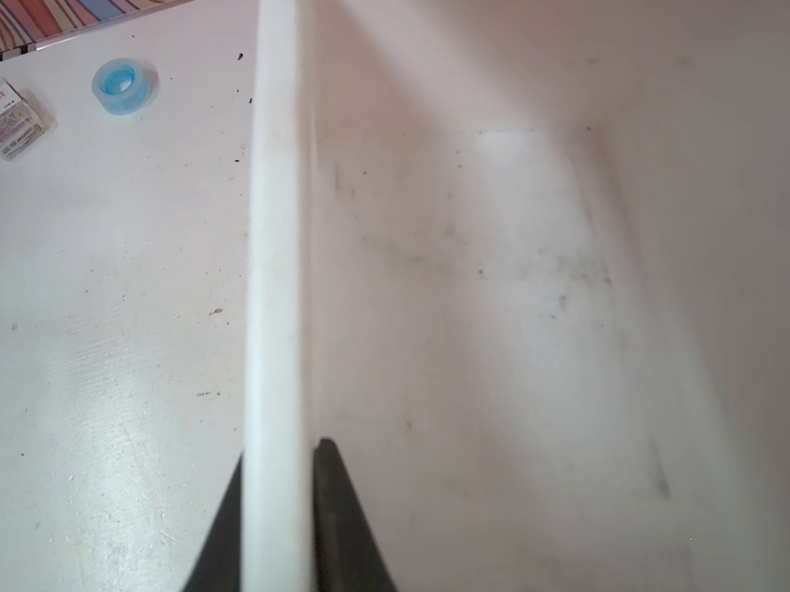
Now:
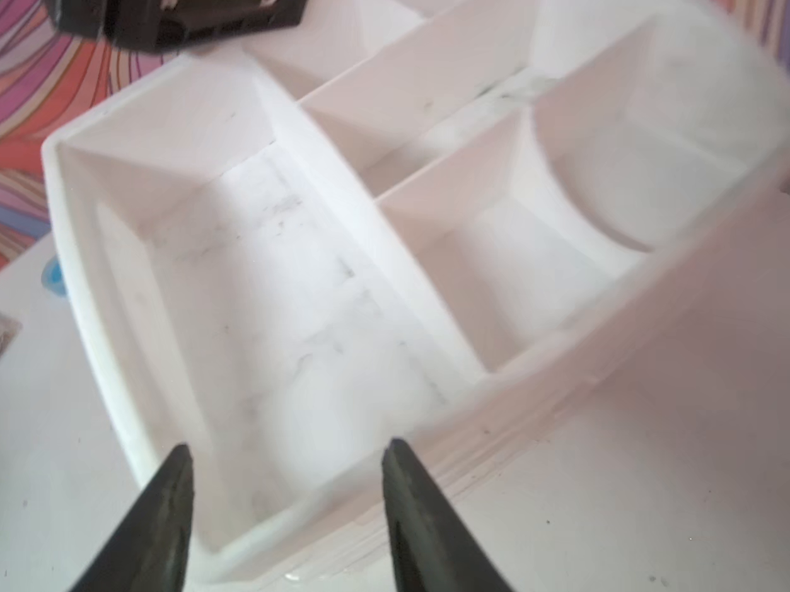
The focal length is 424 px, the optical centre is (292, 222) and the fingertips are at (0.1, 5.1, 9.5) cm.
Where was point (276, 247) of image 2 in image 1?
[540, 338]
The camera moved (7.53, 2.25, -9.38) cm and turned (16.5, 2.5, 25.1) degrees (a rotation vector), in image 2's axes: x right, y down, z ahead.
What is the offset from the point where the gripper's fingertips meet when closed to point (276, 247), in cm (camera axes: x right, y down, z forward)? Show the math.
Same point in image 1: (540, 338)
Lens distortion: small
Corrected for the turn = (540, 338) rotated by (-16.5, -2.5, -25.1) degrees = (590, 347)
Parallax in x = 590 - 276 = 314 px
Pixels from centre = 590 - 292 = 298 px
Depth = (focal length × move right - pixels from centre × move ahead) / parallax = (424 × 7.53 - 298 × (-9.38)) / 314 = (3192.72 - (-2795.24)) / 314 = 5987.96 / 314 = 19.1 cm
Right of the camera = (x - centre x) × depth / focal length = (276 - 292) × 19.1 / 424 = -0.7 cm
Down from the camera = (y - centre y) × depth / focal length = (247 - 222) × 19.1 / 424 = 1.1 cm
Offset = (right, down, depth) - fingertips = (-0.7, 1.1, 19.1) - (0.1, 5.1, 9.5) = (-0.8, -4.0, 9.6) cm
Between the fingers? no
